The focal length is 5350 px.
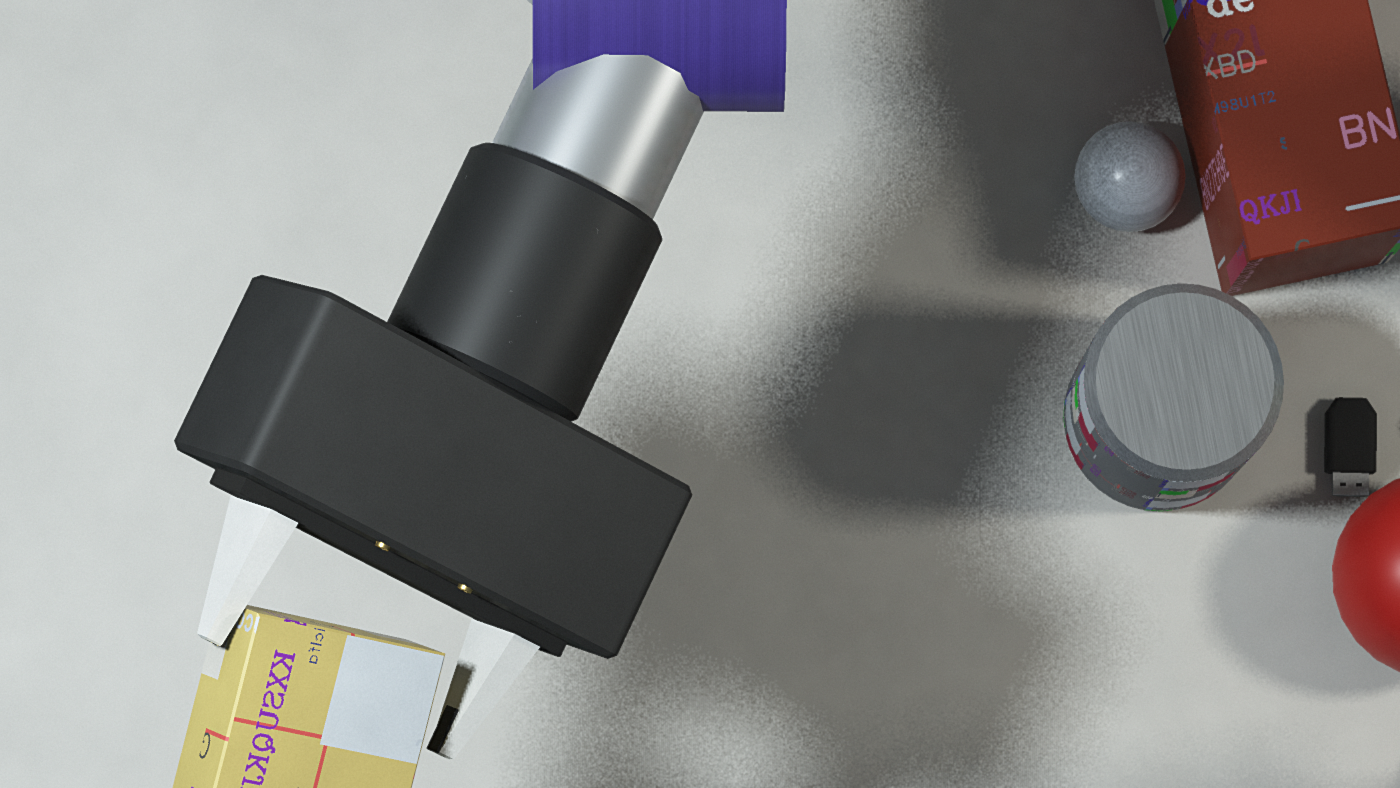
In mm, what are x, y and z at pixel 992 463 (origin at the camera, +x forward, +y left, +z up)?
(2080, -114, -27)

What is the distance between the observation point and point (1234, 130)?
6.562 ft

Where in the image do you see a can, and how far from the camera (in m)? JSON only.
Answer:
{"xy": [1173, 397], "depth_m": 1.972}

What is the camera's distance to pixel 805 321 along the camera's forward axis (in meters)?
2.09

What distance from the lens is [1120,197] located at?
2.05 m

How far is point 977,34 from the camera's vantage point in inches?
82.74

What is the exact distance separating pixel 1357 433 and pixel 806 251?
0.23 meters

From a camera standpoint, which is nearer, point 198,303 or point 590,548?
point 590,548

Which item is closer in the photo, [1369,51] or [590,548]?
[590,548]

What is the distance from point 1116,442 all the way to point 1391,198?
0.463 ft

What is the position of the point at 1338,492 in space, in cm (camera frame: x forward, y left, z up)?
(207.2, -24.7, -3.8)

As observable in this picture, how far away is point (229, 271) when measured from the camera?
2.09 metres

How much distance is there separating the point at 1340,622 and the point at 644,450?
0.912 ft

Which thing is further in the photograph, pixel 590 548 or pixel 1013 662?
pixel 1013 662

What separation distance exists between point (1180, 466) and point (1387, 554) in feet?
0.32

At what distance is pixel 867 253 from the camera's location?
2.09 meters

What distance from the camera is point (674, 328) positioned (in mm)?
2085

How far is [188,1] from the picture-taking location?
210.1cm
